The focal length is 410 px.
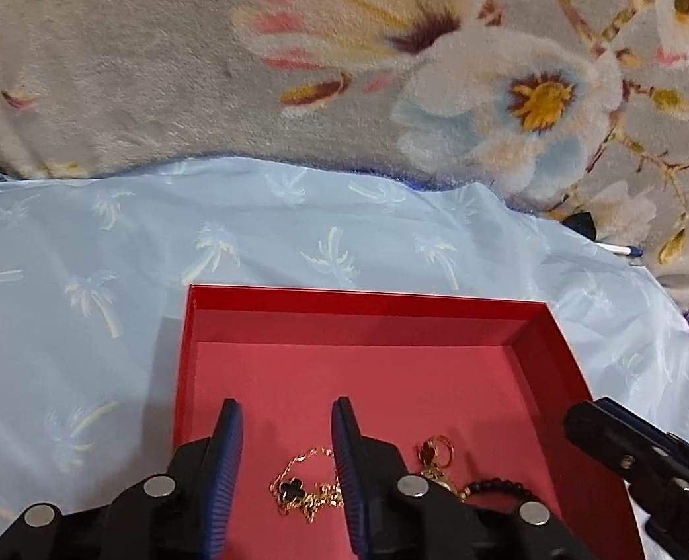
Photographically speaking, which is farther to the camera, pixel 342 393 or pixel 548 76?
pixel 548 76

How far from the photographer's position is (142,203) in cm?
28.8

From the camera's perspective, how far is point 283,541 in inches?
6.46

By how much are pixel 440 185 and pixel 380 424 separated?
0.822 feet

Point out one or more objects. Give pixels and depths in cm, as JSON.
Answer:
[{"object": "light blue cloth", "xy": [20, 297], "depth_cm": 20.3}, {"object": "black clover", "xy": [293, 490], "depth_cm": 18.3}, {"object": "red box", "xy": [542, 363], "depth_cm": 26.4}]

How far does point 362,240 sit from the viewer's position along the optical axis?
0.30 meters

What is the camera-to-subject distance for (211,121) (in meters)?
0.31

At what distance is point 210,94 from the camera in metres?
0.29

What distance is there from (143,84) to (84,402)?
0.791 ft

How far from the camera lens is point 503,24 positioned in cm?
24.9

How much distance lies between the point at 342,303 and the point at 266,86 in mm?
184

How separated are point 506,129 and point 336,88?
0.520 feet

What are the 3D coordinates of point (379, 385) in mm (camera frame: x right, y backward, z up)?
(22, -244, -64)

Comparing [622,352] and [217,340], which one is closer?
[217,340]

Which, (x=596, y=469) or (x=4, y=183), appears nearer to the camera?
(x=596, y=469)

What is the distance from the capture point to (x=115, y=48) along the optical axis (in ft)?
0.77

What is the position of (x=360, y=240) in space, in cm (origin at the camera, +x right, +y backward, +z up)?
(1.2, -30.4, 2.9)

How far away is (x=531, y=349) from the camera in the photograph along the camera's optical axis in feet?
0.91
